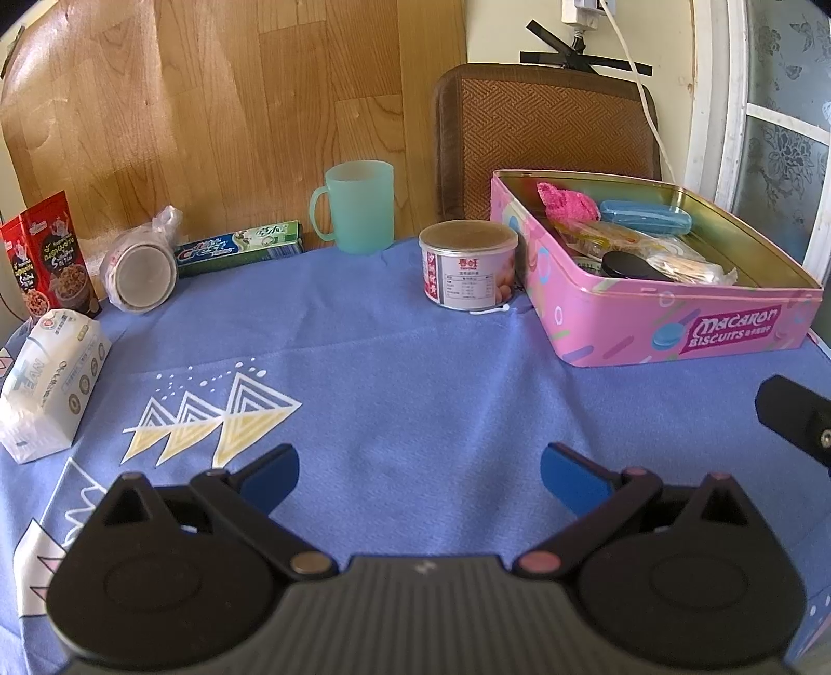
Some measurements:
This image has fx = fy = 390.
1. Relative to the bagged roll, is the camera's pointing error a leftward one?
No.
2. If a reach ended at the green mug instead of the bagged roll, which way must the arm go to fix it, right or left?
Left.
